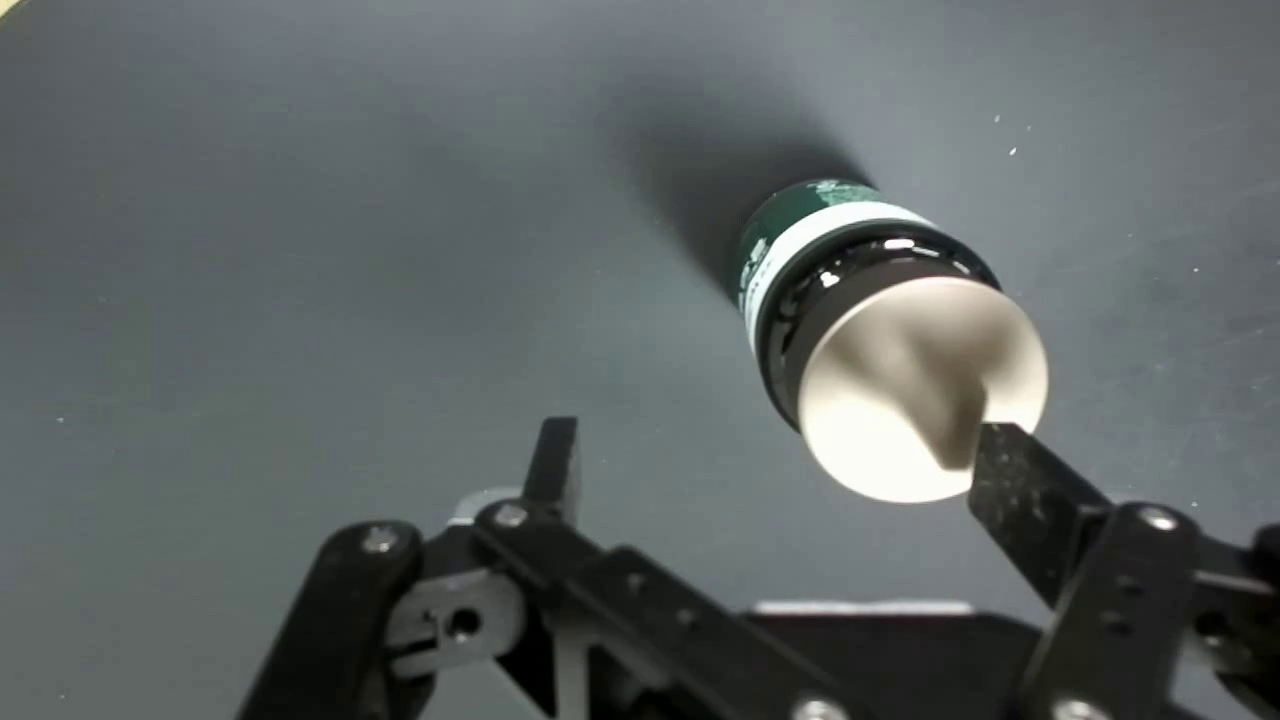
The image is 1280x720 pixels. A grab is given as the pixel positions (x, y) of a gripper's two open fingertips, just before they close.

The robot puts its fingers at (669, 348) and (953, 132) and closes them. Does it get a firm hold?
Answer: No

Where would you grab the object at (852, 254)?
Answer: [[748, 437], [1026, 235]]

